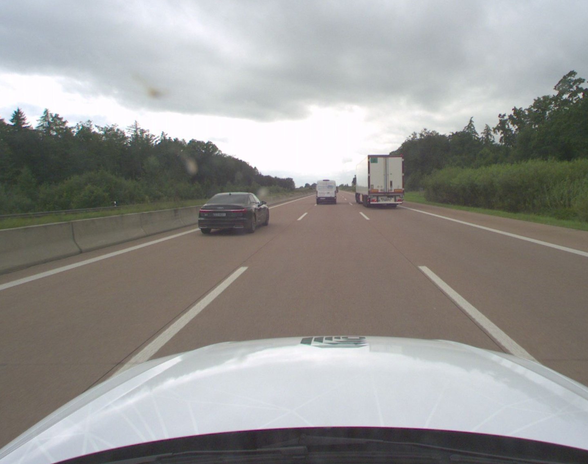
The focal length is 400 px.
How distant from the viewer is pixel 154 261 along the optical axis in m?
9.02

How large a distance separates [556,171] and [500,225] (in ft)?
40.5

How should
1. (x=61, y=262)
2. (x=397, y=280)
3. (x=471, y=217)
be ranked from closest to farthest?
(x=397, y=280)
(x=61, y=262)
(x=471, y=217)

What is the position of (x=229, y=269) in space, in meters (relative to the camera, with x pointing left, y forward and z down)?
(1.19, 7.87, 0.68)

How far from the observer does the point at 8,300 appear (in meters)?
6.26

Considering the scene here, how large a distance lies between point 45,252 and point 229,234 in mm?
4244

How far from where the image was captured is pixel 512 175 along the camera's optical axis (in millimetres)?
25470

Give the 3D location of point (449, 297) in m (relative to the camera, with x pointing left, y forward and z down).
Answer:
(-2.13, 5.36, 0.87)

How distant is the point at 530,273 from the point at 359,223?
10.8m

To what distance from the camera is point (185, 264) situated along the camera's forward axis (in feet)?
28.3

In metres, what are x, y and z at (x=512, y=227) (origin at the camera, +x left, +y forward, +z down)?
(-8.24, 14.31, -0.18)

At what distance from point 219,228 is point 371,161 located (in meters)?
17.8

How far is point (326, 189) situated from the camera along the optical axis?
3687cm

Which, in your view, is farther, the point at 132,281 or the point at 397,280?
the point at 132,281

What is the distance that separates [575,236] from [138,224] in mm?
13844

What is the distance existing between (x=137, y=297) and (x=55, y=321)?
3.58 ft

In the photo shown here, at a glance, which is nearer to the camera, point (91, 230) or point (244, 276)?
point (244, 276)

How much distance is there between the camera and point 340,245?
10.6 m

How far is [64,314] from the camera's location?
5.37 meters

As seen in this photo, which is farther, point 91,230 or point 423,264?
point 91,230

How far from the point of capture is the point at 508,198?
26.7 m

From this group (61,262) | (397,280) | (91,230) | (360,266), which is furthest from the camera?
(91,230)

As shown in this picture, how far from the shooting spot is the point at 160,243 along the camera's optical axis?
12.3 metres
